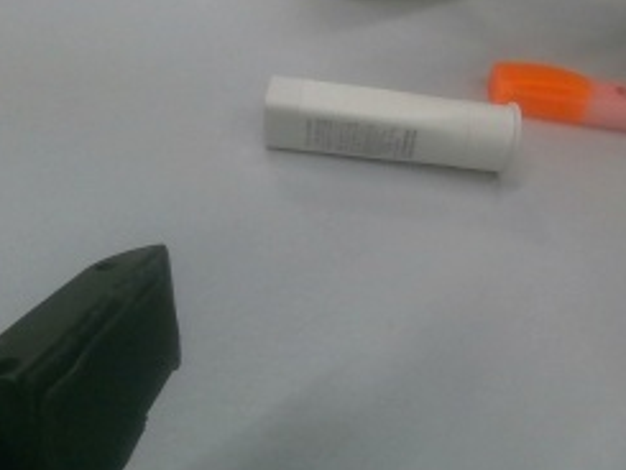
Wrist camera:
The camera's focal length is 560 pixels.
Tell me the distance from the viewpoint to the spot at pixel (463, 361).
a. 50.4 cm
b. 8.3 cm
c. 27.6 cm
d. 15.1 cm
d.
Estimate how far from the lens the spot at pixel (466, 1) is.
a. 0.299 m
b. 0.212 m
a.
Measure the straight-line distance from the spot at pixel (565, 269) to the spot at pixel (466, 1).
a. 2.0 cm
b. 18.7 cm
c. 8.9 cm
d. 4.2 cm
b.
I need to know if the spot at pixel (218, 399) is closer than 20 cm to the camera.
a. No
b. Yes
b.
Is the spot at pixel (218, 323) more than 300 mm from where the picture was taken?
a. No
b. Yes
a.
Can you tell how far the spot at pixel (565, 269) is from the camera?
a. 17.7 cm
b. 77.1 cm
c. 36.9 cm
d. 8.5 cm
a.
